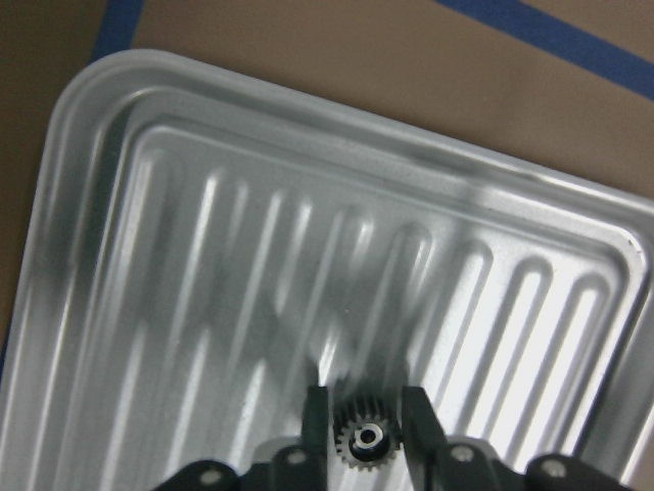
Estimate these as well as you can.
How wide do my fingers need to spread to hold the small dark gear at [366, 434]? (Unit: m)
0.017 metres or so.
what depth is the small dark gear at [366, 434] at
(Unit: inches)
6.0 inches from the camera.
